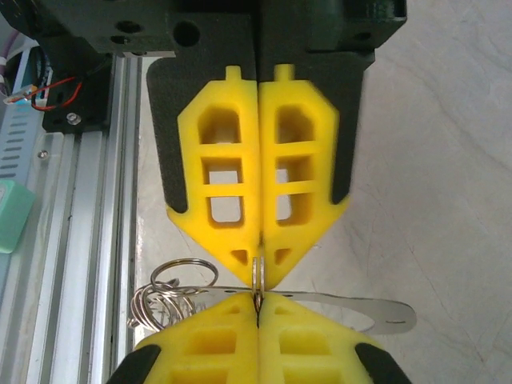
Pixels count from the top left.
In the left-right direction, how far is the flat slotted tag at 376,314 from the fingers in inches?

right: 4.0 inches

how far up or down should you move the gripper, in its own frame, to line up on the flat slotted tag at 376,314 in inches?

down: 5.3 inches

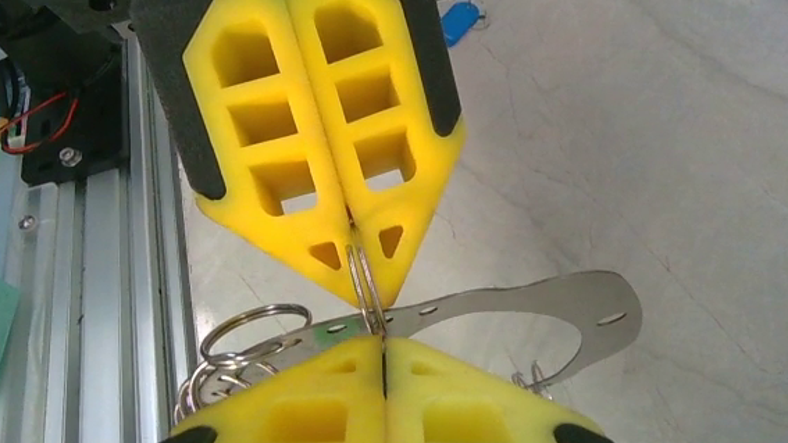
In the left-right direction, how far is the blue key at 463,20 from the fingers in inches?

right: 2.4 inches

